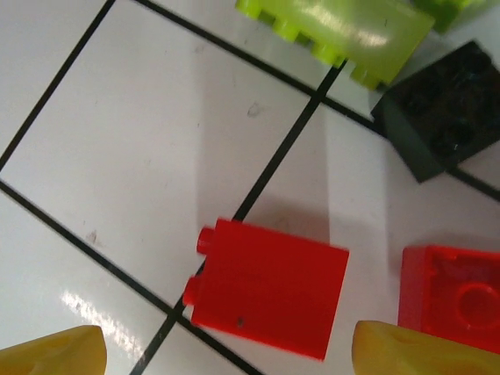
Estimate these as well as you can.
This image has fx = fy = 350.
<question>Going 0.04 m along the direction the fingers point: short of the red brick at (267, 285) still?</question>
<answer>Nope</answer>
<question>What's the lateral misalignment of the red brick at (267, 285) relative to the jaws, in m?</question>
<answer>Best guess: 0.013 m to the right.</answer>
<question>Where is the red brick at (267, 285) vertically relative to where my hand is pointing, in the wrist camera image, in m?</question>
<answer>Go 0.004 m up.</answer>
